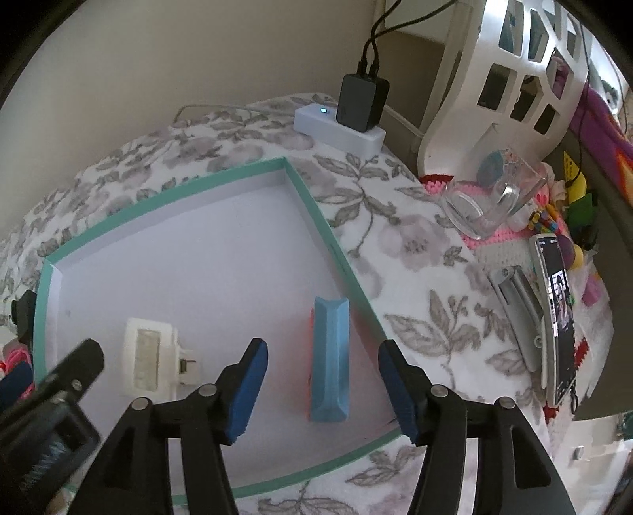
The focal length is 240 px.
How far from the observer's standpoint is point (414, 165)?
35.3 centimetres

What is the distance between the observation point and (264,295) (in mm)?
171

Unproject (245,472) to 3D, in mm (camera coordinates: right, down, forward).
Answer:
(-48, 123, 114)

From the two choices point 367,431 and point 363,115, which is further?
point 363,115

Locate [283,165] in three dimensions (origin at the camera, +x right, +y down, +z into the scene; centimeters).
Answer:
(-3.5, -10.6, 20.9)

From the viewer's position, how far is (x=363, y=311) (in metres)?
0.154

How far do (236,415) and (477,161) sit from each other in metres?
0.333

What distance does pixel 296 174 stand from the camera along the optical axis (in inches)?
7.73

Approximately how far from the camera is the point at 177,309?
159 millimetres

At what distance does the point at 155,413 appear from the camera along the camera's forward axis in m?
0.061

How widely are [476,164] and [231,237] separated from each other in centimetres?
29.2

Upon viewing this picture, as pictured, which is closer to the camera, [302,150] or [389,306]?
[389,306]

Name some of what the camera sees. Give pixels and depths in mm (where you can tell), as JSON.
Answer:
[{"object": "cream plug adapter", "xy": [148, 356], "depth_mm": 116}, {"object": "phone", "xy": [558, 317]}, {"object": "clear glass mug", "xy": [490, 198]}, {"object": "metal clip", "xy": [518, 309], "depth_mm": 187}, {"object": "white basket", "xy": [510, 71]}, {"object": "black adapter", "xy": [356, 115], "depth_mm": 227}]

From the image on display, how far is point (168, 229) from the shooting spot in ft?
0.627

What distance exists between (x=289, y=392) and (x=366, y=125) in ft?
0.885

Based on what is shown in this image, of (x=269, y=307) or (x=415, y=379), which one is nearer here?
(x=415, y=379)

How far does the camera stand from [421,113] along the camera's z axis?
31.8 centimetres

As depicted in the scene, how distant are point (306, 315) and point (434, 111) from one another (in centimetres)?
33.5
